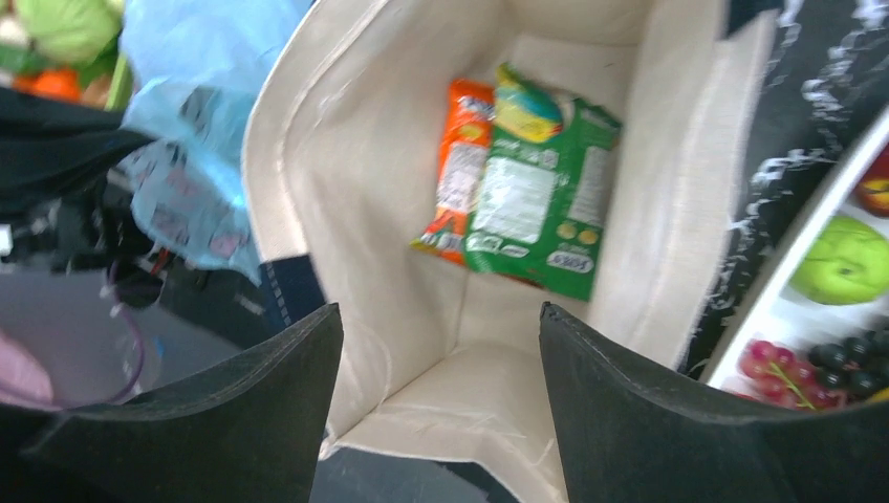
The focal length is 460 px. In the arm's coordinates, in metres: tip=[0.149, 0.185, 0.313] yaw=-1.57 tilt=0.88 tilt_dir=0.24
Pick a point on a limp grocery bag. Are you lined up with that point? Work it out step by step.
Limp grocery bag: pixel (201, 46)
Where the gripper would land if it went straight down: (518, 272)
Error right in the picture ≈ -0.231 m
Error up in the picture ≈ 0.176 m
Picture right, in the arm's axes = (cos(yaw), sin(yaw)) = (cos(-1.57), sin(-1.57)) = (0.001, -1.000)
Picture up, in the arm's axes = (-sin(yaw), cos(yaw)) = (1.000, 0.001)
Move = error right * picture right + error up * picture up = -0.231 * (0.001, -1.000) + 0.176 * (1.000, 0.001) = (0.176, 0.231) m
New position = tip + move = (0.149, 0.185) + (0.176, 0.231) = (0.325, 0.416) m
Distance to move = sqrt(0.176^2 + 0.231^2) = 0.290 m
Lined up (within 0.02 m)? 0.290 >= 0.02, so no
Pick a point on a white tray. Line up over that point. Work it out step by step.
White tray: pixel (779, 319)
Where the gripper would land if it went straight down: (518, 272)
Error right in the picture ≈ 0.213 m
Error up in the picture ≈ -0.043 m
Picture right, in the arm's axes = (cos(yaw), sin(yaw)) = (cos(-1.57), sin(-1.57)) = (0.001, -1.000)
Picture up, in the arm's axes = (-sin(yaw), cos(yaw)) = (1.000, 0.001)
Move = error right * picture right + error up * picture up = 0.213 * (0.001, -1.000) + (-0.043) * (1.000, 0.001) = (-0.043, -0.213) m
New position = tip + move = (0.149, 0.185) + (-0.043, -0.213) = (0.106, -0.028) m
Distance to move = sqrt((-0.043)^2 + (-0.213)^2) = 0.217 m
Lined up already (within 0.02 m)? 0.217 >= 0.02, so no
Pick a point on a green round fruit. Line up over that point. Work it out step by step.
Green round fruit: pixel (841, 277)
Where the gripper would land if it went straight down: (518, 272)
Error right in the picture ≈ 0.227 m
Error up in the picture ≈ -0.002 m
Picture right, in the arm's axes = (cos(yaw), sin(yaw)) = (cos(-1.57), sin(-1.57)) = (0.001, -1.000)
Picture up, in the arm's axes = (-sin(yaw), cos(yaw)) = (1.000, 0.001)
Move = error right * picture right + error up * picture up = 0.227 * (0.001, -1.000) + (-0.002) * (1.000, 0.001) = (-0.002, -0.227) m
New position = tip + move = (0.149, 0.185) + (-0.002, -0.227) = (0.147, -0.042) m
Distance to move = sqrt((-0.002)^2 + (-0.227)^2) = 0.227 m
Lined up already (within 0.02 m)? 0.227 >= 0.02, so no
